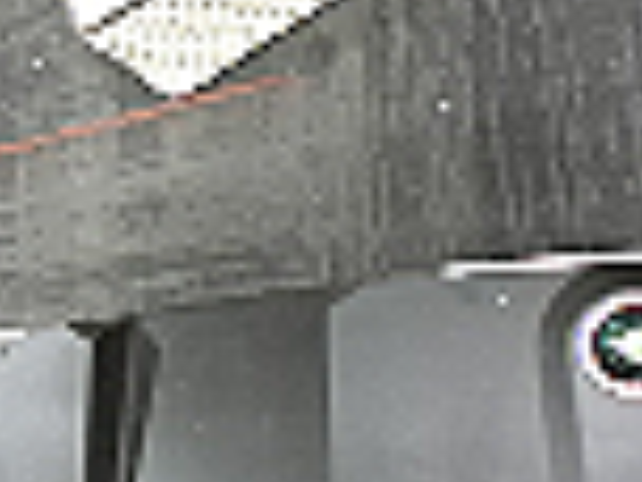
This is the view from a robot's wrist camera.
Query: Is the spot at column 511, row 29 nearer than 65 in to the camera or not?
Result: yes
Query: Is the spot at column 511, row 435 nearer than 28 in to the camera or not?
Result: yes
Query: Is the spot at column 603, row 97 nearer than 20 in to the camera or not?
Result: no
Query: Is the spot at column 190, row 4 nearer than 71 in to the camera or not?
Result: yes
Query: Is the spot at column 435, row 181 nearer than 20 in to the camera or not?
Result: no
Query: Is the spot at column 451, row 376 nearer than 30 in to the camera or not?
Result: yes
